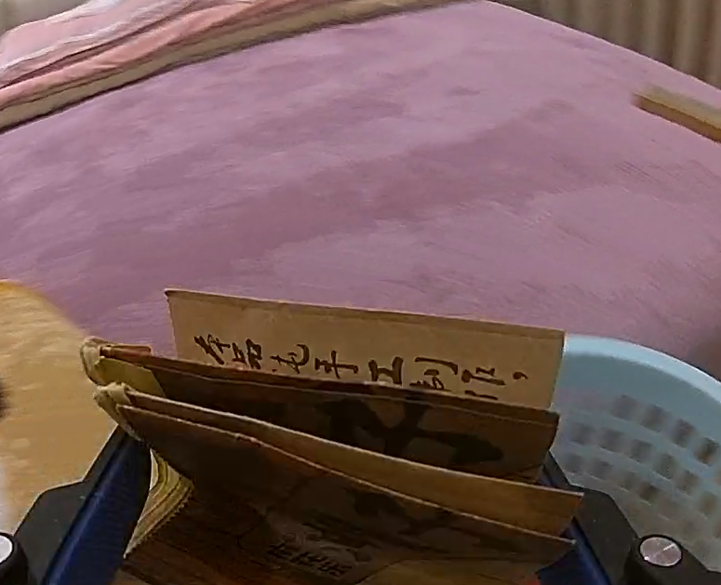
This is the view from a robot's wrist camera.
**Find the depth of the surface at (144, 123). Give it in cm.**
114.4 cm

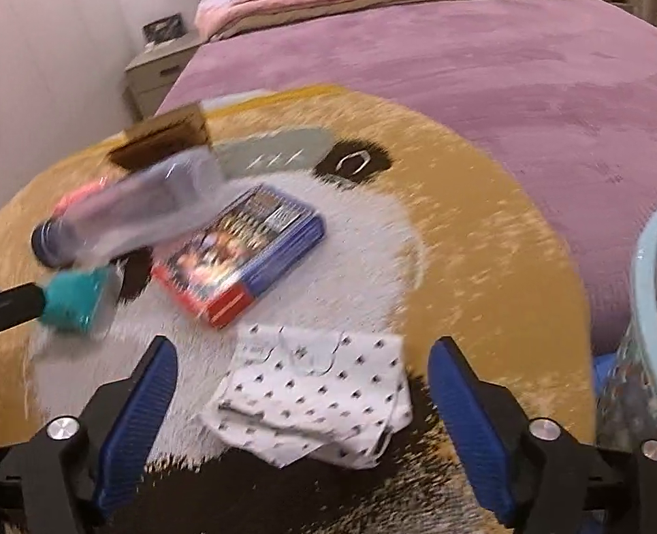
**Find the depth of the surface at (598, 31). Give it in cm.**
94.5 cm

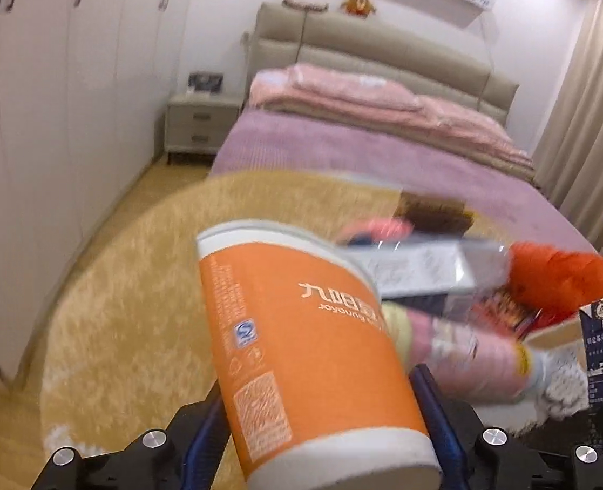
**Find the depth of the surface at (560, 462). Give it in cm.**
5.2 cm

